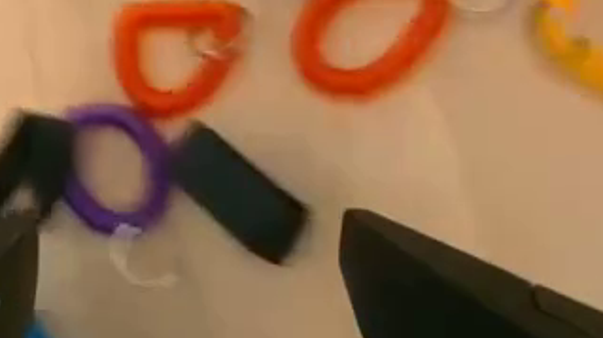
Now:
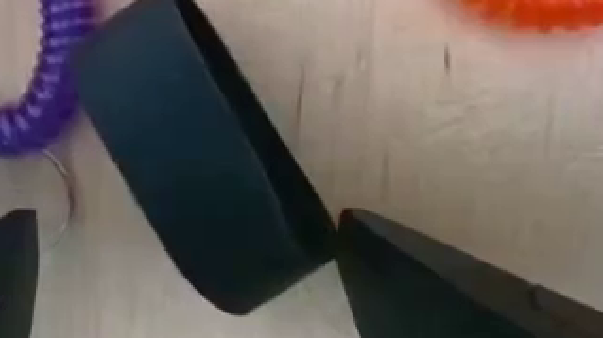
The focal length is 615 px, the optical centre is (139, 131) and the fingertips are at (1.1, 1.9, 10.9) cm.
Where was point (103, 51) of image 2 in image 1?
[177, 155]
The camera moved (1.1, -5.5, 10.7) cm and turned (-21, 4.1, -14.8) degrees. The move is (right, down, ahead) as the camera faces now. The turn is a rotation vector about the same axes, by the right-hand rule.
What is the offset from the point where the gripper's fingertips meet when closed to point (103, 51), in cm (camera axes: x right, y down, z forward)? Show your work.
Same point in image 1: (177, 155)
Lens distortion: small
With the camera's turn undone = (177, 155) rotated by (21, -4.1, 14.8) degrees = (156, -71)
Parallax in y = -71 - 51 = -122 px
Pixels from centre = -71 - 131 = -202 px
Depth = (focal length * move down - pixels from centre * move ahead) / parallax = (615 * (-5.5) - (-202) * 10.7) / (-122) = (-3382.5 - (-2161.4)) / (-122) = -1221.1 / (-122) = 10.0 cm
Right of the camera = (x - centre x) * depth / focal length = (103 - 139) * 10.0 / 615 = -0.6 cm
Down from the camera = (y - centre y) * depth / focal length = (51 - 131) * 10.0 / 615 = -1.3 cm
From the fingertips = (right, down, depth) - fingertips = (-0.6, -1.3, 10.0) - (1.1, 1.9, 10.9) = (-1.7, -3.2, -0.9) cm
Between the fingers? no
